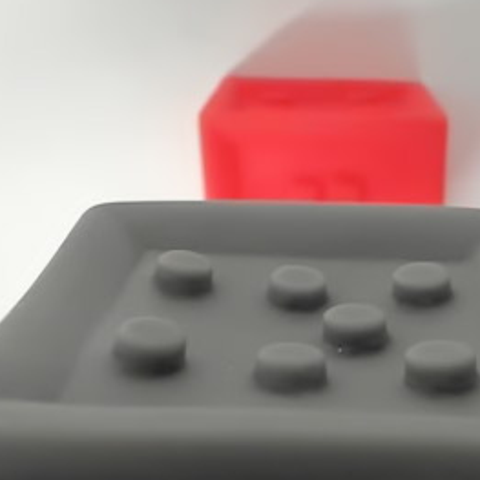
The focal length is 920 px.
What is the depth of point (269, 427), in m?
0.070
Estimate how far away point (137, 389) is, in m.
0.075
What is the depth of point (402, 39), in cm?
24.6
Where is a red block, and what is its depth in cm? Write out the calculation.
Location: (281, 139)
Endpoints: (201, 137), (445, 143)
Apparent size = √((445 - 201)² + (143 - 137)²) = 244 px
Real size ≈ 5.3 cm
Depth = focal length · real size / apparent size = 920 · 5.3 / 244 = 20.0 cm
